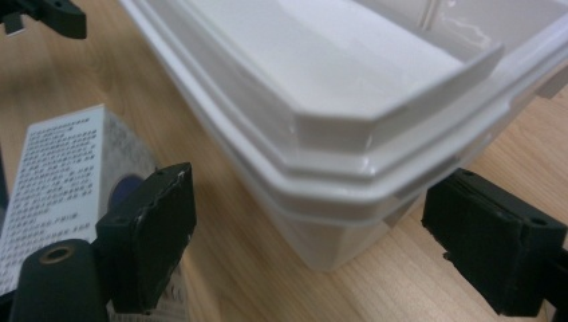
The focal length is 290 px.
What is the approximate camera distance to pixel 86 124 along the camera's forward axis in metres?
0.13

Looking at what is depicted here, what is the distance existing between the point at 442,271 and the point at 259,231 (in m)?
0.11

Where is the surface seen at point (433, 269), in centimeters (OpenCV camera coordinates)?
(8.6, 6.2, 16.7)

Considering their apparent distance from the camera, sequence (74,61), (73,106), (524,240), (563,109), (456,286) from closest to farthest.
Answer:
(524,240) → (456,286) → (563,109) → (73,106) → (74,61)

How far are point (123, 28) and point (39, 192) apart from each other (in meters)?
0.28

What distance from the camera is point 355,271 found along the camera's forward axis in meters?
0.17

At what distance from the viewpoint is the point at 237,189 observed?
0.678 ft

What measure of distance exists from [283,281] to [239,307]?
0.03 metres

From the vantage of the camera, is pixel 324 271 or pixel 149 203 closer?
pixel 149 203

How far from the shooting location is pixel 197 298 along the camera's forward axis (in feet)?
0.56

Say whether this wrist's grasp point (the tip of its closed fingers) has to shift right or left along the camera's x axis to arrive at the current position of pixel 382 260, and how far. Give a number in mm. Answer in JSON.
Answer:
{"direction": "right", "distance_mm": 50}

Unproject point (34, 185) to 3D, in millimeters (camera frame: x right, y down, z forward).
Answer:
(-101, 10, 117)

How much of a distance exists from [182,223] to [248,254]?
10.4 centimetres

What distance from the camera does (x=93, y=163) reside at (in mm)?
121

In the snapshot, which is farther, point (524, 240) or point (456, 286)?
point (456, 286)

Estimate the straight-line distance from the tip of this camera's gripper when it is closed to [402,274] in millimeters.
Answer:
100

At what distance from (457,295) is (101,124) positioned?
202 millimetres

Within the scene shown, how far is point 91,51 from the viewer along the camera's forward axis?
313 mm

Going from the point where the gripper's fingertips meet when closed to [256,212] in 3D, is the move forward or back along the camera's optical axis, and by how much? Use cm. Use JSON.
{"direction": "forward", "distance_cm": 8.4}

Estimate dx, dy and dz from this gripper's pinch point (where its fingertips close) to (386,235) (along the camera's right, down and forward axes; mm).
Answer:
(55, 40, 67)

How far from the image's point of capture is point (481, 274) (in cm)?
7.2

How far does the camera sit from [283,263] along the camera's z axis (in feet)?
0.58

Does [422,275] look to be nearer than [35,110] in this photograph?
Yes

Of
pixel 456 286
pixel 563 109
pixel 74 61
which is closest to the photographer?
pixel 456 286

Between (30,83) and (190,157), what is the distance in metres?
0.21

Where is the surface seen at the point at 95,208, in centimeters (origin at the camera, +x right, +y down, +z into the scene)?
(-7.1, 1.8, 10.9)

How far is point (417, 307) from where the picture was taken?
15.7cm
